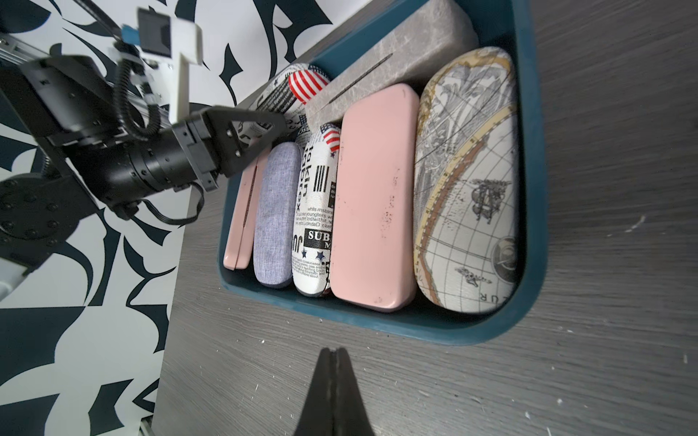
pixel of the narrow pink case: (241,211)
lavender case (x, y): (275,211)
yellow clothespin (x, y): Not in frame
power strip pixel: No power strip in view
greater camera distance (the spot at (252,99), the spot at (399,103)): The spot at (252,99)
